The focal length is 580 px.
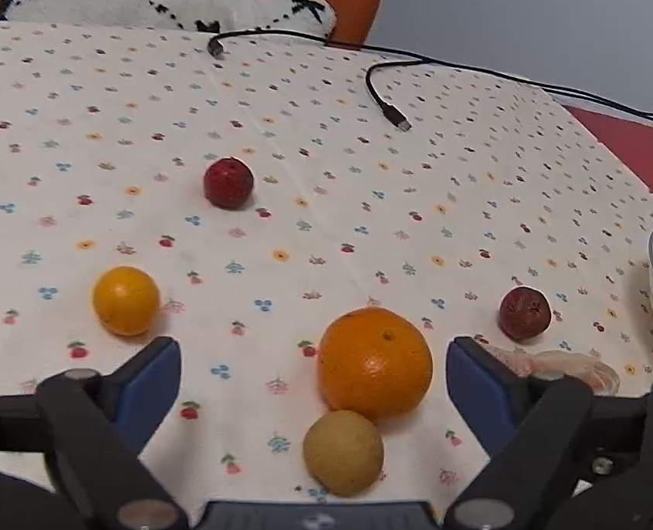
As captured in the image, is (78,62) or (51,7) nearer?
(78,62)

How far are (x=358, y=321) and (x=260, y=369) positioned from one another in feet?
0.143

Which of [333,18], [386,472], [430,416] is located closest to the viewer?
[386,472]

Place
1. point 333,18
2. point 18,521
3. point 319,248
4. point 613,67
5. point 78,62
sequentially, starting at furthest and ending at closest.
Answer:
1. point 613,67
2. point 333,18
3. point 78,62
4. point 319,248
5. point 18,521

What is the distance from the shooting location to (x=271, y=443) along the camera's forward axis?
0.192m

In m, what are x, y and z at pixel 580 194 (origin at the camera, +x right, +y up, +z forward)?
(0.209, 0.055, 0.437)

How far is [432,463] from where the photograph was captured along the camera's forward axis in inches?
8.10

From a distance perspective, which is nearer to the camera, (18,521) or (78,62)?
(18,521)

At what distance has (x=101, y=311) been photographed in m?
0.195

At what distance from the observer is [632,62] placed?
38.21 inches

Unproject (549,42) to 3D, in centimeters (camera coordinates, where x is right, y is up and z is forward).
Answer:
(50.4, 48.9, 114.6)

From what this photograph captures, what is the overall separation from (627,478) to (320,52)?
19.02 inches

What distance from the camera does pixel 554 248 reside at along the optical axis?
14.08 inches

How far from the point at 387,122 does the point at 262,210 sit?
170mm

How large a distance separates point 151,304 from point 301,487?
8.3 cm

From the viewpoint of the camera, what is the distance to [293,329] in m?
0.236

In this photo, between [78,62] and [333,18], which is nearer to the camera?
[78,62]

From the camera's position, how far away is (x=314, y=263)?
27.2 centimetres

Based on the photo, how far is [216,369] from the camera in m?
0.208

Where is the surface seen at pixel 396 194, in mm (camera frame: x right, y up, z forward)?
(42, 42, 342)

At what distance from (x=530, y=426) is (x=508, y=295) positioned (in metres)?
0.198

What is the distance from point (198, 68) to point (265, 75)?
0.053m

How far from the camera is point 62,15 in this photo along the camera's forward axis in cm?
63.9
